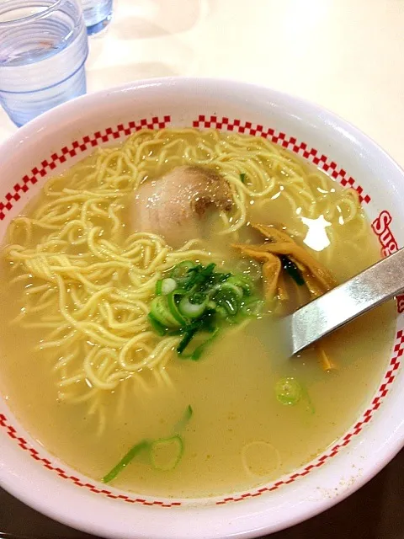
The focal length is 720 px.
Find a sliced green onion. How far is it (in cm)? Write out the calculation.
Position in the image: (126, 460)
Edges: (103, 482), (146, 440)
Size in pixels = √((146 − 103)² + (482 − 440)²) = 60 px
Physical size ≈ 2.5 cm
Distance from the camera = focal length × physical size / size in pixels = 720 × 2.5 / 60 = 30.0 cm
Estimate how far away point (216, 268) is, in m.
0.35
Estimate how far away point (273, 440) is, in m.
0.30
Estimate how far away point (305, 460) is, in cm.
29.7
